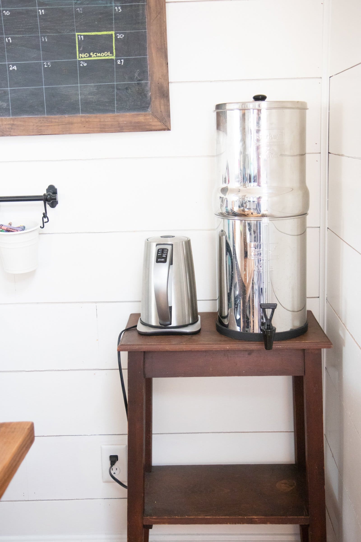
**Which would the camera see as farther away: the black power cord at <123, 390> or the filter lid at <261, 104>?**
black power cord

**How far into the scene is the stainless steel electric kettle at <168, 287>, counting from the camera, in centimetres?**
181.3

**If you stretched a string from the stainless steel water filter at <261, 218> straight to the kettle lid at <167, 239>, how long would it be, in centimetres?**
25.3

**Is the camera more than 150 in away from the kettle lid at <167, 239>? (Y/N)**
N

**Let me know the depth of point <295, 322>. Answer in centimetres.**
178.0

